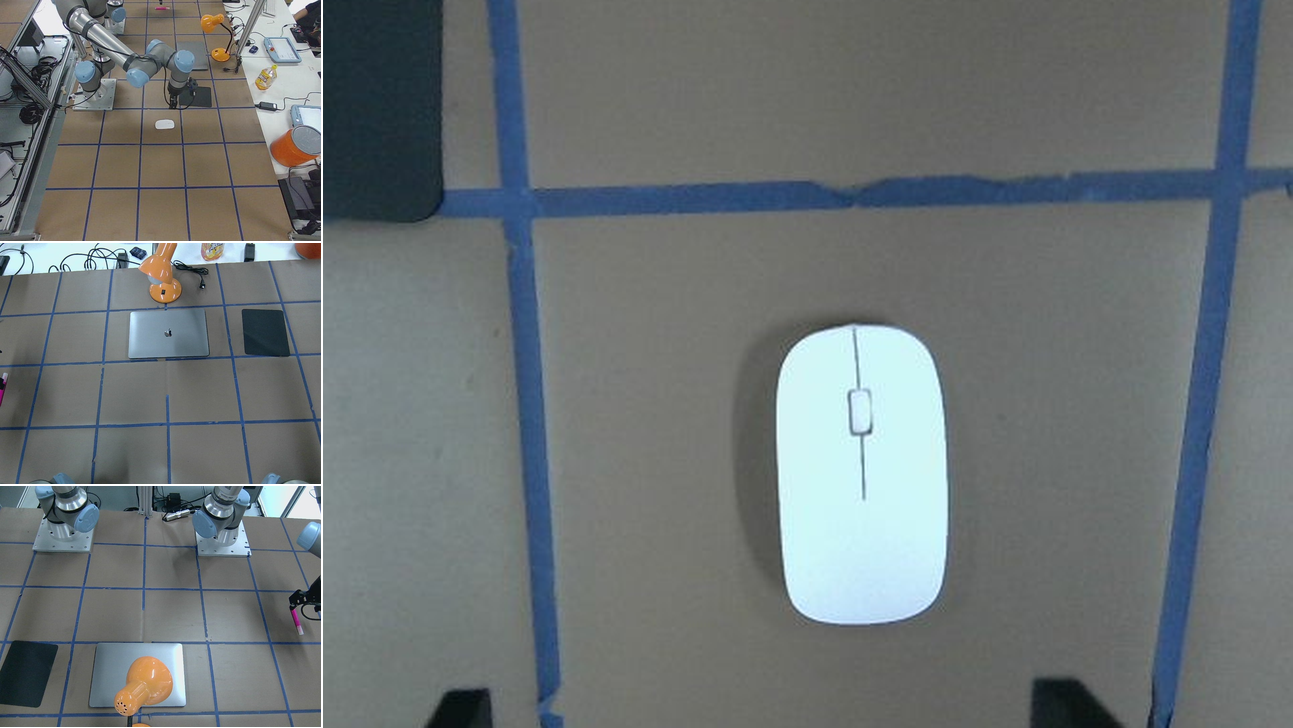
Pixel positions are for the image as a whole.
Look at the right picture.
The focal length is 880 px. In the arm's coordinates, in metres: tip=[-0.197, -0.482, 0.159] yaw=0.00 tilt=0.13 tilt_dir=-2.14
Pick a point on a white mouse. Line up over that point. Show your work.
White mouse: pixel (859, 475)
Going straight down, the gripper lands at: (758, 448)
Error right in the picture ≈ 0.035 m
Error up in the picture ≈ -0.006 m
Picture right, in the arm's axes = (cos(yaw), sin(yaw)) = (cos(0.00), sin(0.00)) = (1.000, 0.000)
Picture up, in the arm's axes = (-sin(yaw), cos(yaw)) = (0.000, 1.000)
Move = error right × picture right + error up × picture up = 0.035 × (1.000, 0.000) + (-0.006) × (0.000, 1.000) = (0.035, -0.006) m
Goal = tip + move = (-0.197, -0.482) + (0.035, -0.006) = (-0.162, -0.488) m
Length of the move = √(0.035² + (-0.006)²) = 0.036 m
Lined up to begin with (within 0.02 m)? 0.036 ≥ 0.02, so no
